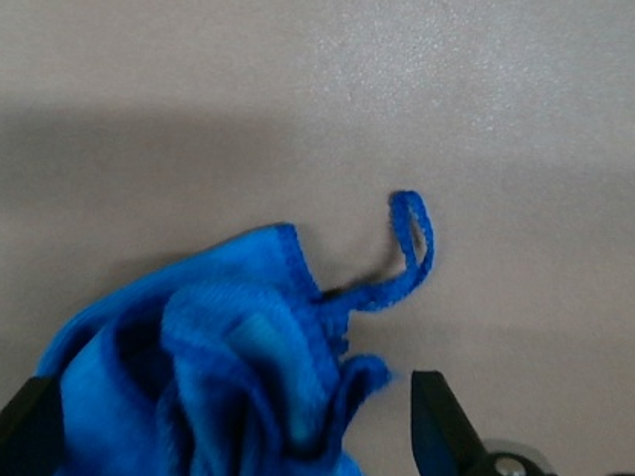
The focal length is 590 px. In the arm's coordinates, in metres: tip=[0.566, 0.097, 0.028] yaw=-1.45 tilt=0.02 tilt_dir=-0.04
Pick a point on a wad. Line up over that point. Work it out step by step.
Wad: at (213, 414)
Spot straight below the gripper: (237, 384)
Offset right in the image: about -0.005 m
Offset up in the image: about 0.000 m
Image right, in the arm's axes = (cos(yaw), sin(yaw)) = (cos(-1.45), sin(-1.45)) = (0.121, -0.993)
Image up, in the arm's axes = (-sin(yaw), cos(yaw)) = (0.993, 0.121)
Move = offset right * image right + offset up * image up = -0.005 * (0.121, -0.993) + 0.000 * (0.993, 0.121) = (-0.001, 0.005) m
Goal = tip + move = (0.566, 0.097) + (-0.001, 0.005) = (0.565, 0.102) m
Length of the move = sqrt((-0.001)^2 + 0.005^2) = 0.005 m
Lined up before moving (within 0.02 m)? 0.005 < 0.02, so yes
